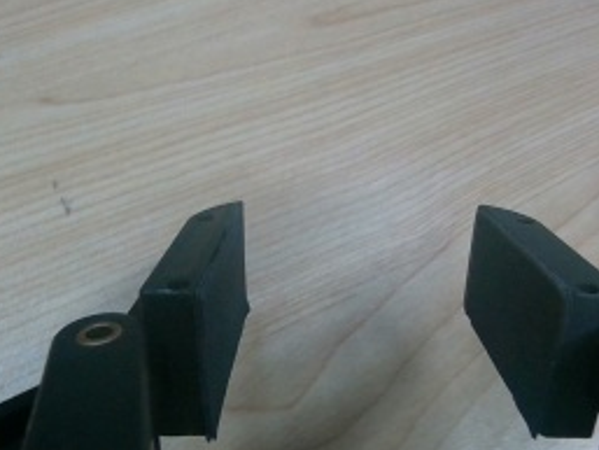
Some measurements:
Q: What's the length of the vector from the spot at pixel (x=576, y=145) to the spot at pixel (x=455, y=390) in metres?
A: Roughly 0.091m.
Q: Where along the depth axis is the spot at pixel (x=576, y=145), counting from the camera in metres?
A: Roughly 0.156m.
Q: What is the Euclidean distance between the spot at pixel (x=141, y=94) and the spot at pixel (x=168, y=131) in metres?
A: Roughly 0.018m.
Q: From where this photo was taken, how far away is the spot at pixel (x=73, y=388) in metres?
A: Roughly 0.060m.
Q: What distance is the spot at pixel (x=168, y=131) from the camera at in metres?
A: Roughly 0.148m.
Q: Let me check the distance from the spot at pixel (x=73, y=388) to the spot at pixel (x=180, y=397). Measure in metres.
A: Roughly 0.020m.
